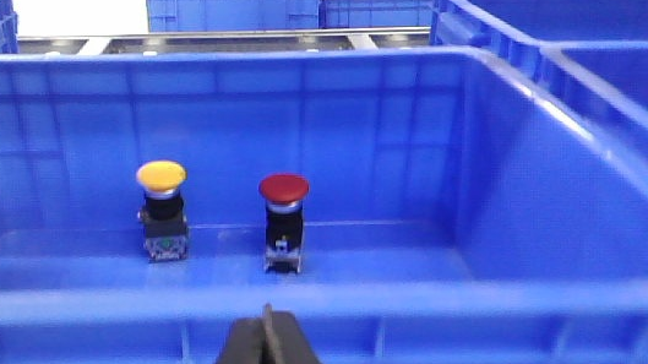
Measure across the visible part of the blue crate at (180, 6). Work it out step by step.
Real span ≈ 33.7 cm
Edges: (147, 7), (318, 4)
Span in pixels = √((318 − 147)² + (7 − 4)²) = 171 px
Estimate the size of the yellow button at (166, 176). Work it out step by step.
Real span ≈ 3.7 cm
Edges: (136, 176), (185, 176)
Span in pixels = 185 − 136 = 49 px
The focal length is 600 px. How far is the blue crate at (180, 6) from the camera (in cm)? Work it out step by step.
Depth = focal length × real span ÷ span in pixels = 600 × 33.7 ÷ 171 = 118.2 cm
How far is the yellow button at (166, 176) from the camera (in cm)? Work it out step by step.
Depth = focal length × real span ÷ span in pixels = 600 × 3.7 ÷ 49 = 45.3 cm
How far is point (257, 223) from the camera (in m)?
0.521
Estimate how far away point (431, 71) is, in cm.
45.9
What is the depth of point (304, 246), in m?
0.494
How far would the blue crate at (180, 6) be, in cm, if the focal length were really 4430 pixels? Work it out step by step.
Depth = focal length × real span ÷ span in pixels = 4430 × 33.7 ÷ 171 = 873.0 cm
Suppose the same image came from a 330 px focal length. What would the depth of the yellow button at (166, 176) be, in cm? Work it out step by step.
Depth = focal length × real span ÷ span in pixels = 330 × 3.7 ÷ 49 = 24.9 cm
